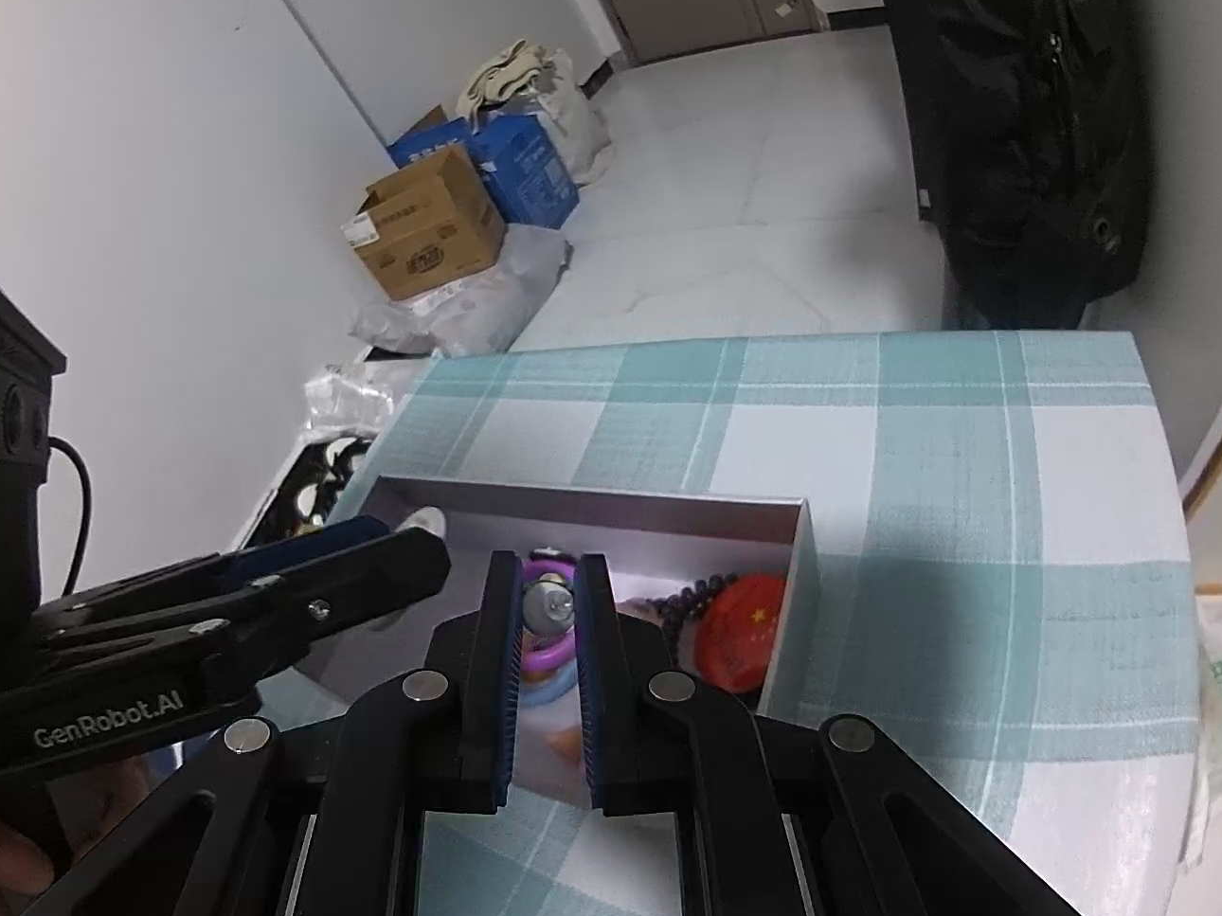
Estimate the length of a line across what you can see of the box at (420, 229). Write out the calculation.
True size ≈ 29.4 cm
Edges: (362, 260), (488, 195)
Size in pixels = sqrt((488 - 362)^2 + (260 - 195)^2) = 142 px
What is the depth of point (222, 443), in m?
0.997
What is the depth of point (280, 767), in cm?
6.2
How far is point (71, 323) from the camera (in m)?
0.731
